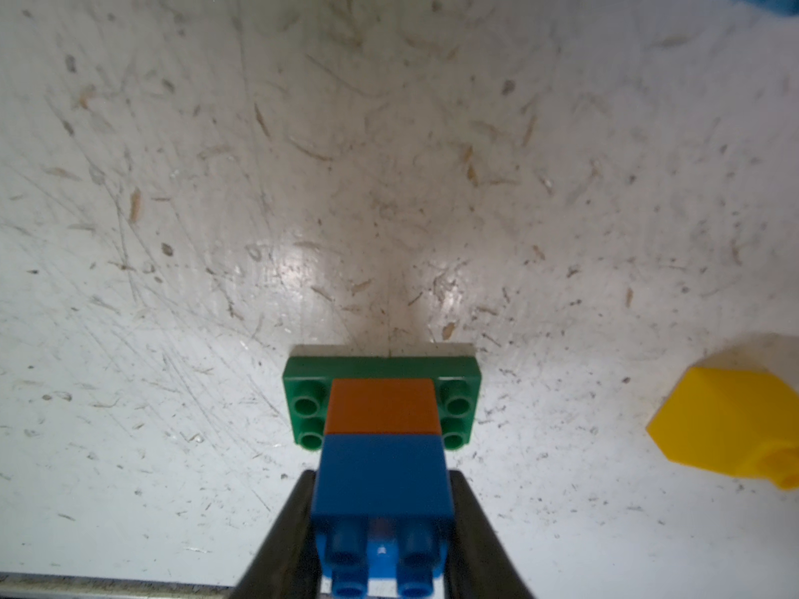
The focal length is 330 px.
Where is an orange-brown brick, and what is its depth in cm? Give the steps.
Pixel: (372, 406)
Endpoints: (328, 406), (437, 407)
Size in pixels = √((437 − 328)² + (407 − 406)²) = 109 px
True size ≈ 3.0 cm
Depth = focal length × true size / size in pixels = 330 × 3.0 / 109 = 9.1 cm
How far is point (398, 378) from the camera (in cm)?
10.5
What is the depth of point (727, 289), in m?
0.099
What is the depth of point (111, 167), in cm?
8.2
